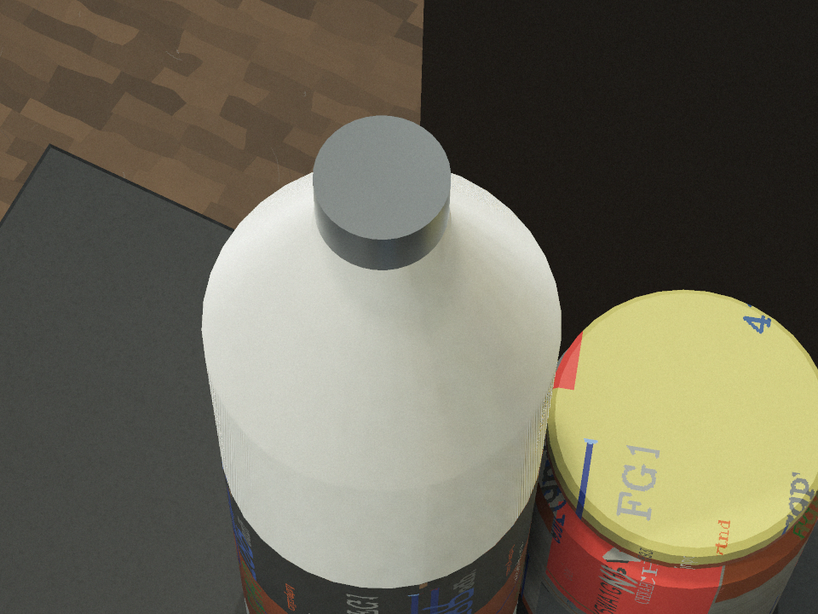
Q: Could you estimate how far the bottle seen at column 381, row 384 is from the camera in cm? Roughly is fine.
A: 59
Q: What's the distance between the jar seen at column 675, row 463 and the bottle seen at column 381, row 384 in cm? Roughly is fine.
A: 16
Q: Using depth, how far is the point at column 87, row 298 from the point at column 786, row 588 in cm? Roughly is fine.
A: 26
Q: Between the point at column 296, row 476 and the point at column 161, row 454, how far is it in cm? Roughly is fine.
A: 25
